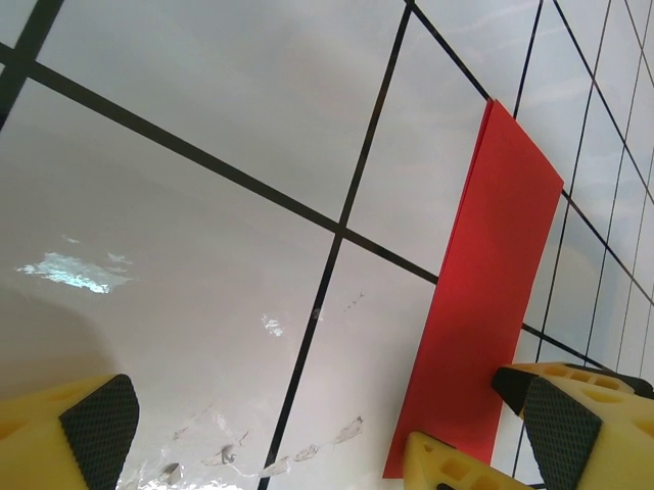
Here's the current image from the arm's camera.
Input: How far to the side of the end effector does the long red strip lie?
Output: right: 10.5 centimeters
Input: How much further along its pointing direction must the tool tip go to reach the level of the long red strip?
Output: 15.3 centimeters
